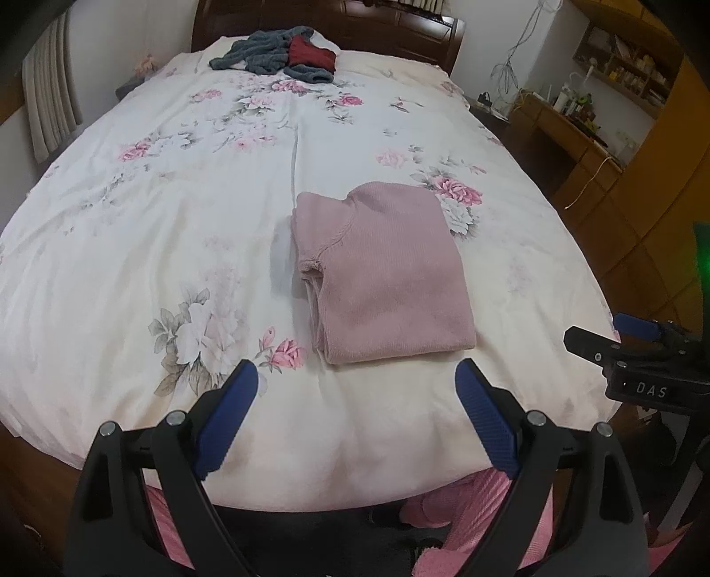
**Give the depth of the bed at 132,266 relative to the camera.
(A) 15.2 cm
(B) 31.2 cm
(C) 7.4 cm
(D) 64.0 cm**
B

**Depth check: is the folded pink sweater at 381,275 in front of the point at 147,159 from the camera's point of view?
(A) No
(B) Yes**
B

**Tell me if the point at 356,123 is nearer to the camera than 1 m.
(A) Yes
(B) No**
A

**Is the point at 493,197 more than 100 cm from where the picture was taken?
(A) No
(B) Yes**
A

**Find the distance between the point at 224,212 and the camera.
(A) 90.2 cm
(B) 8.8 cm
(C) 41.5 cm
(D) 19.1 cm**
C

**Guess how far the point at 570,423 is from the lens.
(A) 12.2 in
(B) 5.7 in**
A

